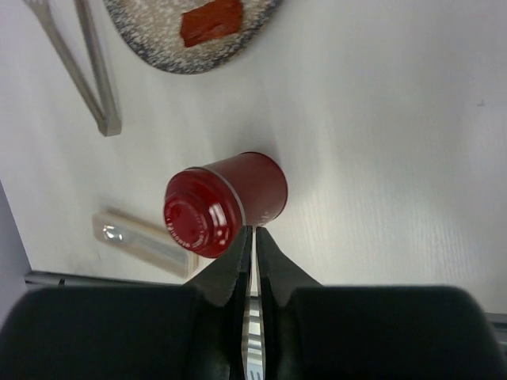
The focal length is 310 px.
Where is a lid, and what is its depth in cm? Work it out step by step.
Location: (188, 223)
Endpoints: (179, 192), (198, 249)
Span in pixels = √((198 − 179)² + (249 − 192)²) = 60 px
True span ≈ 5.2 cm
Depth = focal length × true span / span in pixels = 310 × 5.2 / 60 = 26.9 cm
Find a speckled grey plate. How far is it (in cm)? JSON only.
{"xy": [148, 24], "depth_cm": 36.7}
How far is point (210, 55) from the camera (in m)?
0.33
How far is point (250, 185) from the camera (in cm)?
28.8
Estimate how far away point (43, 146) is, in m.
0.56
